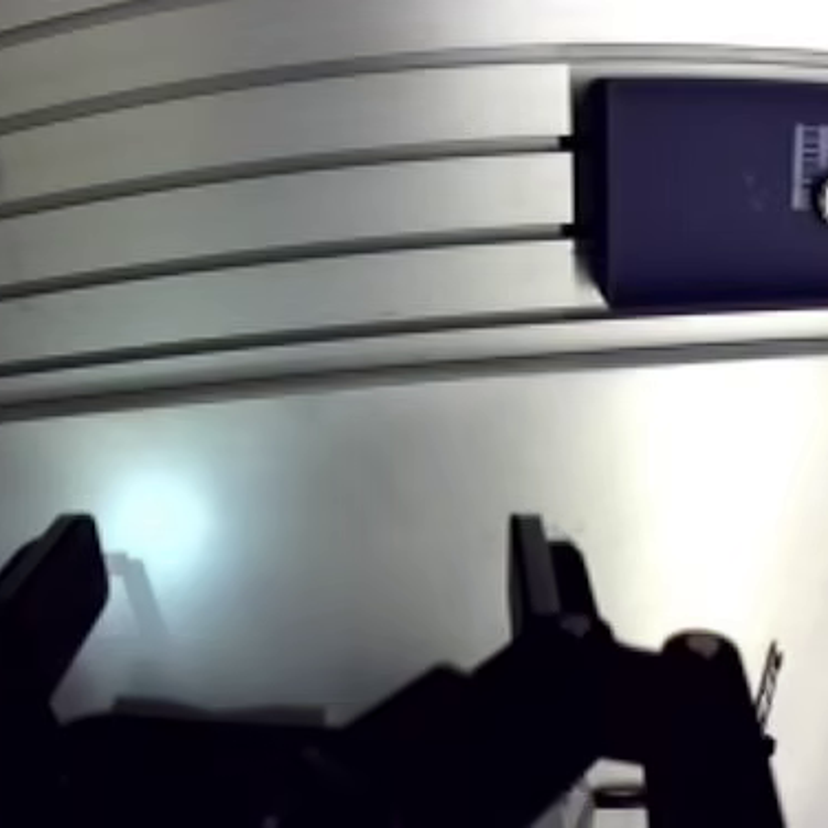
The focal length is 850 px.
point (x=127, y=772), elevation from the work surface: 391 millimetres
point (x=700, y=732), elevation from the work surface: 383 millimetres
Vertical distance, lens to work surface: 454 millimetres
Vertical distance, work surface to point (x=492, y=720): 381 millimetres
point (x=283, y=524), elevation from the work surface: 0 millimetres
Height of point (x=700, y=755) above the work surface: 388 millimetres
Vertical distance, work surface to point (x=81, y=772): 391 millimetres
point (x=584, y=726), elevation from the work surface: 367 millimetres
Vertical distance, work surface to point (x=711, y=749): 387 millimetres
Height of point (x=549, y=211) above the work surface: 0 millimetres
